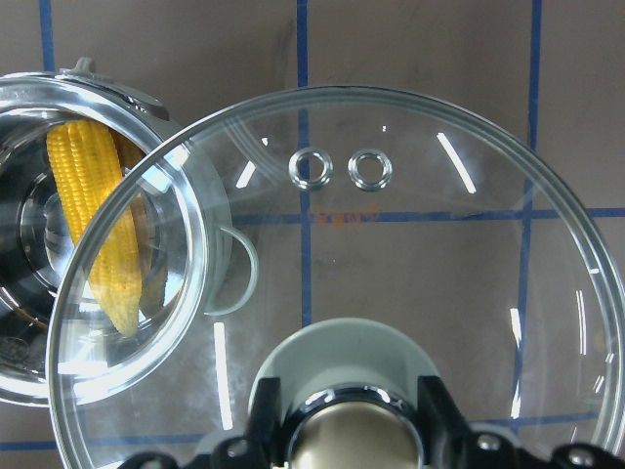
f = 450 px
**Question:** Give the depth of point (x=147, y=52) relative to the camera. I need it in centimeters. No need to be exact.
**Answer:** About 43cm.

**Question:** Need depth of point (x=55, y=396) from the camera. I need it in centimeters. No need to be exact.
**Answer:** The camera is 18cm from point (x=55, y=396).

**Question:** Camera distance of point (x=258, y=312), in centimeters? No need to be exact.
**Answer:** Estimated at 42cm.

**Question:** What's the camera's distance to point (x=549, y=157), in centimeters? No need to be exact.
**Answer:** Depth: 47cm.

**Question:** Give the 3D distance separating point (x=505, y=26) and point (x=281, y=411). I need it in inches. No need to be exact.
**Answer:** I'd say 18in.

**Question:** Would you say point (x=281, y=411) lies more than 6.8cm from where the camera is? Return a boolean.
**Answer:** True

